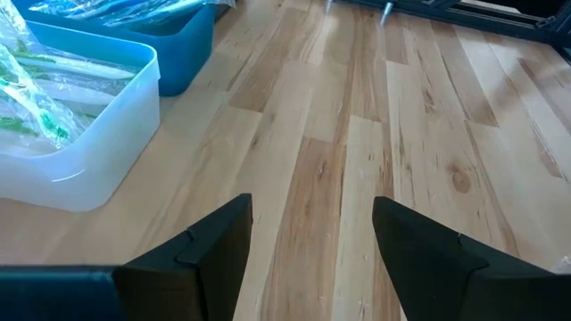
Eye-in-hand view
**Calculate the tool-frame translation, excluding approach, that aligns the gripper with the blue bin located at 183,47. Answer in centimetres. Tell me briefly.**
You'd move 10.5 cm left and 6.5 cm up.

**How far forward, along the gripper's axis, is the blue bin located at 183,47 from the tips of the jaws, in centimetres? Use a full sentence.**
Along the gripper's pointing direction, the blue bin located at 183,47 lies ahead of the fingertips by 18.4 cm.

